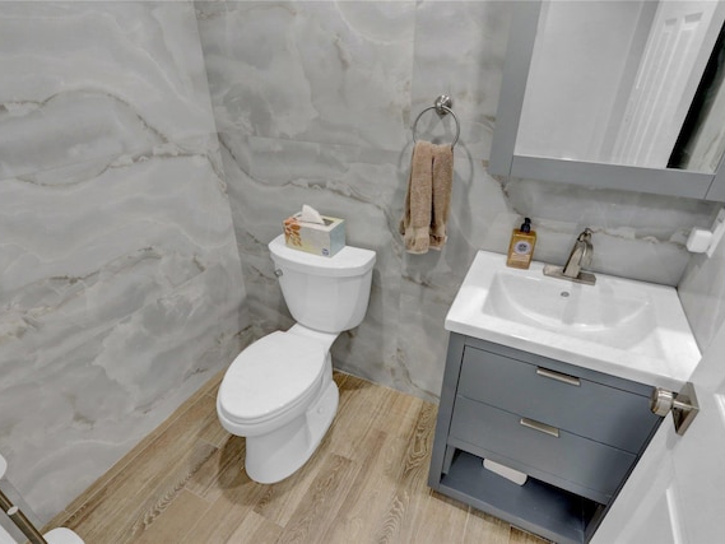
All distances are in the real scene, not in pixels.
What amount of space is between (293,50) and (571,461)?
1573 mm

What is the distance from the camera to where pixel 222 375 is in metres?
1.97

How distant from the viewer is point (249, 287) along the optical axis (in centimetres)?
198

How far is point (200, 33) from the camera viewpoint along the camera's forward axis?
1428 millimetres

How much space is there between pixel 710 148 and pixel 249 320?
77.3 inches

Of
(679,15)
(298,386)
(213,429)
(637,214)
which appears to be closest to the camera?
(679,15)

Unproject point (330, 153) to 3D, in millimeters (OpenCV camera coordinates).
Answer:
(-119, -447, 1429)

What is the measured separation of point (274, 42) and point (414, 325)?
3.93 ft

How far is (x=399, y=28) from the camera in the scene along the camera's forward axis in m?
1.15

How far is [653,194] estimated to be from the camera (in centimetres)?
105

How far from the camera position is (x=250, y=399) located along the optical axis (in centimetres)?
127

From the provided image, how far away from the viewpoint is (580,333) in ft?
3.78

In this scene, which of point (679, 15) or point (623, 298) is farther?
point (623, 298)

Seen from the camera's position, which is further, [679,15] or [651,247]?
[651,247]

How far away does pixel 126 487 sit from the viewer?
145 centimetres

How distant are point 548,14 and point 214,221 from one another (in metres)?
1.44

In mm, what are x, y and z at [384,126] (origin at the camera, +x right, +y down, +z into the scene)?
(76, -502, 1303)

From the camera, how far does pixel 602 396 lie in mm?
934

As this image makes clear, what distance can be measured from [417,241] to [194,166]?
969 millimetres

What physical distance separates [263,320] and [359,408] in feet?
2.29

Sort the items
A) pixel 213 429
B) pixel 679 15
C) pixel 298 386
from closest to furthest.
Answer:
pixel 679 15 < pixel 298 386 < pixel 213 429

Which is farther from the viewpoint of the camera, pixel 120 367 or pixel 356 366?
pixel 356 366

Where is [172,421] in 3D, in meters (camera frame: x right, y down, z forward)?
(-0.85, 0.67, 1.71)
